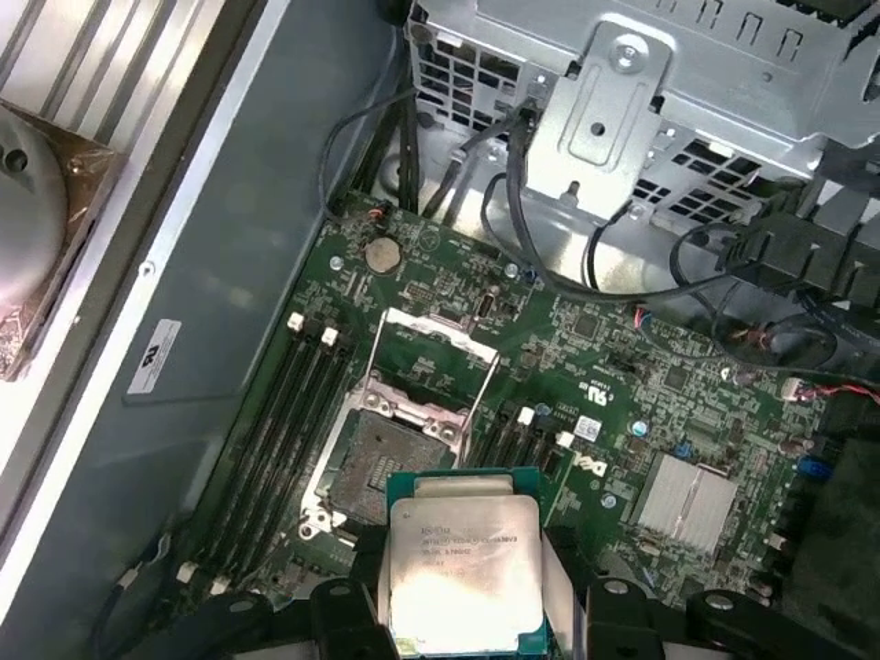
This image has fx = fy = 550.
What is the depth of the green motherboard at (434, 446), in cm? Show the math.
Physical size ≈ 29.9 cm
Opposite edges: (258, 371), (749, 581)
Size in pixels = √((749 - 258)² + (581 - 371)²) = 534 px
Depth = focal length × physical size / size in pixels = 550 × 29.9 / 534 = 30.8 cm
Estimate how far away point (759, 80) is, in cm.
23.6
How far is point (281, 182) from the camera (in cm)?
24.5
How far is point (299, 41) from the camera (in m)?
0.203
